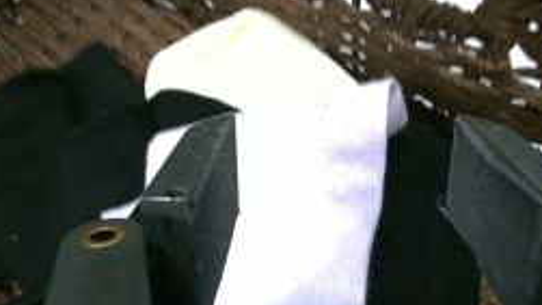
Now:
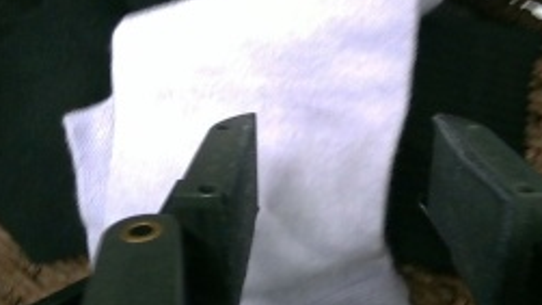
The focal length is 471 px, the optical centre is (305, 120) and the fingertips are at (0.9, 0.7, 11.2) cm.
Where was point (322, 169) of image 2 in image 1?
[316, 256]
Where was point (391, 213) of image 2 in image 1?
[371, 291]
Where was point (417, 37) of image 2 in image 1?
[386, 155]
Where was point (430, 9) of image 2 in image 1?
[397, 132]
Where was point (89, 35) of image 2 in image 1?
[124, 148]
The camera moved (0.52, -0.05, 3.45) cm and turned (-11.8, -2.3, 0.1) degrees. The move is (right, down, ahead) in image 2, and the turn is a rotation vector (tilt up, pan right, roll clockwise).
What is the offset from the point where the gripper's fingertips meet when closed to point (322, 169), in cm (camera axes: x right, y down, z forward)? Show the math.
In image 1: (316, 256)
Lens distortion: small
With the camera's turn undone = (316, 256) rotated by (11.8, 2.3, -0.1) degrees = (334, 156)
Shift in y = 156 − 169 = -13 px
Pixels from centre = 156 − 120 = 36 px
Depth = (focal length × move down − pixels from centre × move ahead) / shift = (471 × (-0.05) − 36 × 3.45) / (-13) = (-23.55 − 124.2) / (-13) = -147.75 / (-13) = 11.4 cm
Right of the camera = (x − centre x) × depth / focal length = (322 − 305) × 11.4 / 471 = 0.4 cm
Down from the camera = (y − centre y) × depth / focal length = (169 − 120) × 11.4 / 471 = 1.2 cm
From the fingertips = (right, down, depth) − fingertips = (0.4, 1.2, 11.4) − (0.9, 0.7, 11.2) = (-0.5, 0.5, 0.2) cm
Between the fingers? yes
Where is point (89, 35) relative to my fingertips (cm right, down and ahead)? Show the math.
In image 1: (124, 148)
Lens distortion: small
With the camera's turn undone = (124, 148) rotated by (11.8, 2.3, -0.1) degrees = (144, 51)
Shift in x = 144 − 89 = 55 px
Pixels from centre = 144 − 305 = -161 px
Depth = (focal length × move right − pixels from centre × move ahead) / shift = (471 × 0.52 − (-161) × 3.45) / 55 = (244.92 − (-555.45)) / 55 = 800.37 / 55 = 14.6 cm
Right of the camera = (x − centre x) × depth / focal length = (89 − 305) × 14.6 / 471 = -6.7 cm
Down from the camera = (y − centre y) × depth / focal length = (35 − 120) × 14.6 / 471 = -2.6 cm
From the fingertips = (right, down, depth) − fingertips = (-6.7, -2.6, 14.6) − (0.9, 0.7, 11.2) = (-7.6, -3.3, 3.4) cm
Between the fingers? no
